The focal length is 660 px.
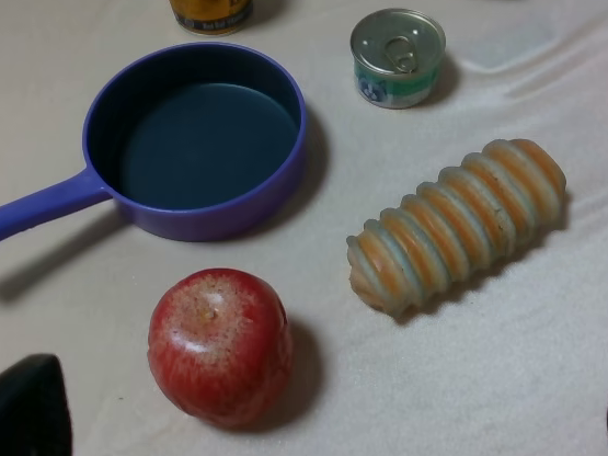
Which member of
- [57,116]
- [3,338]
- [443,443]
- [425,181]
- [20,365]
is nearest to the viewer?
[20,365]

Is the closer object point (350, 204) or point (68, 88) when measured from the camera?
point (350, 204)

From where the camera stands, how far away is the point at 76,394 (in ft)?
1.24

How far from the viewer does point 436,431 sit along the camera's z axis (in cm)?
35.6

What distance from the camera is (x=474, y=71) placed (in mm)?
495

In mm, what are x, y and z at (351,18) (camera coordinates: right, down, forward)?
(38, -167, 533)

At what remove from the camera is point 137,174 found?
455 millimetres

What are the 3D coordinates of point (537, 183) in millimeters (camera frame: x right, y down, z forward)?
(136, -26, 388)

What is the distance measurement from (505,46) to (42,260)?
1.195 ft

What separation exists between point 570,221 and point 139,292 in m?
0.27

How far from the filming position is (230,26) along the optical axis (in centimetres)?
52.4

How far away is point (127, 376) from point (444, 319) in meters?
0.18

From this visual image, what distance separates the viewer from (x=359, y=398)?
1.205 feet

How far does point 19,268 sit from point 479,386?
0.945 feet

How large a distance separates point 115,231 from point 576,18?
382 mm

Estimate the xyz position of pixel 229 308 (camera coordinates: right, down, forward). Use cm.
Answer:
(-3.6, 3.9, 32.3)

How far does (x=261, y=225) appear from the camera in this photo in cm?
43.1

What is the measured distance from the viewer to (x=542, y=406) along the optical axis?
0.36 metres

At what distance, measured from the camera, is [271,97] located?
0.48 metres

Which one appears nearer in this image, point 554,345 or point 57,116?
point 554,345

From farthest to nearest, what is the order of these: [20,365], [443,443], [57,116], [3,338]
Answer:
[57,116] → [3,338] → [443,443] → [20,365]

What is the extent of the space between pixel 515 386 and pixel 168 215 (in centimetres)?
22.0
